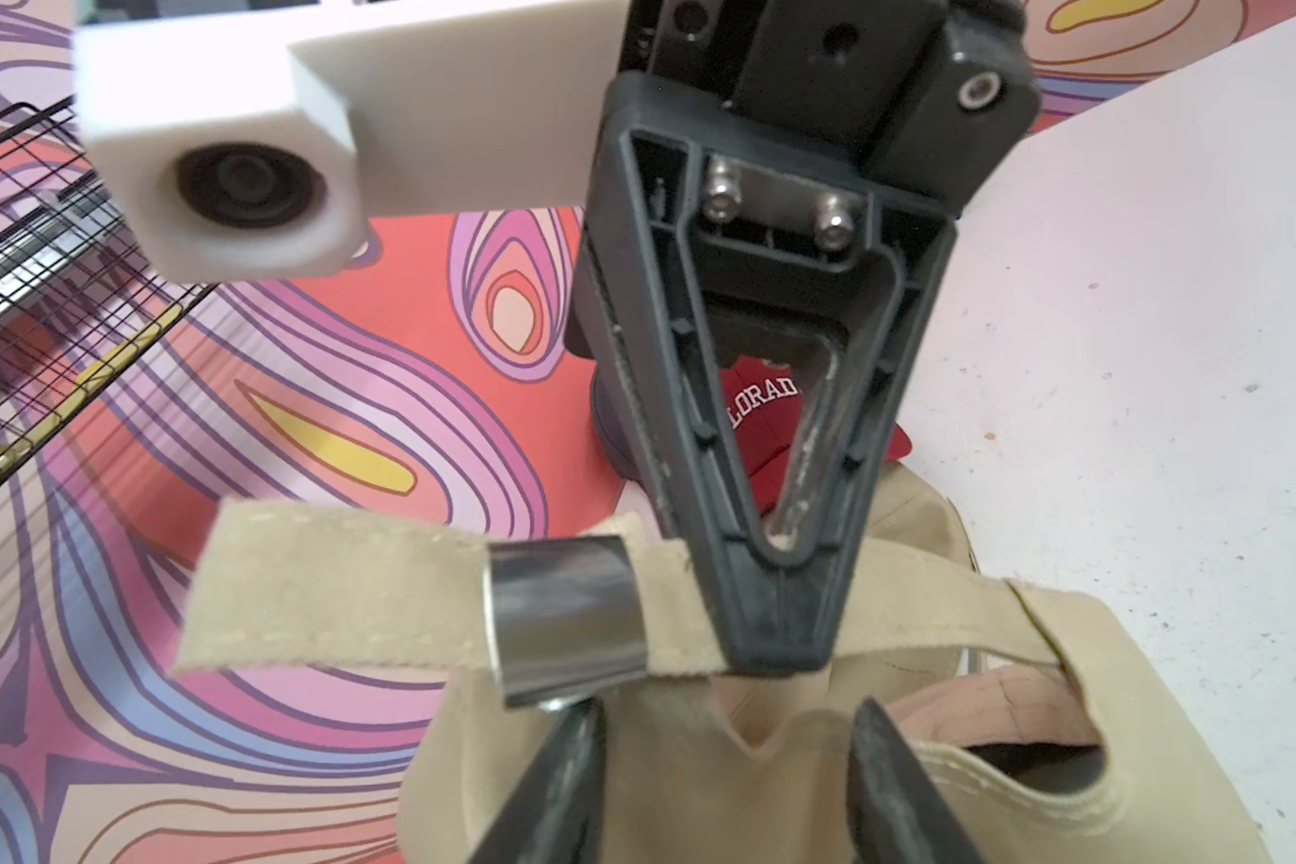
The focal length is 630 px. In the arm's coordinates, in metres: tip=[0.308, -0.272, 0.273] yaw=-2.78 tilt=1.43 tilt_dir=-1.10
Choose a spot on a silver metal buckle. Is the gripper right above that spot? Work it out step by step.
Silver metal buckle: at (568, 618)
Where the gripper would land: (718, 734)
Offset right in the image ≈ 0.002 m
Offset up in the image ≈ 0.000 m
Image right, in the arm's axes = (cos(yaw), sin(yaw)) = (cos(-2.78), sin(-2.78)) = (-0.935, -0.354)
Image up, in the arm's axes = (-sin(yaw), cos(yaw)) = (0.354, -0.935)
Move = offset right × image right + offset up × image up = 0.002 × (-0.935, -0.354) + 0.000 × (0.354, -0.935) = (-0.002, -0.001) m
New position = tip + move = (0.308, -0.272) + (-0.002, -0.001) = (0.306, -0.273) m
Distance to move = √((-0.002)² + (-0.001)²) = 0.002 m
Lined up (within 0.02 m)? 0.002 < 0.02, so yes
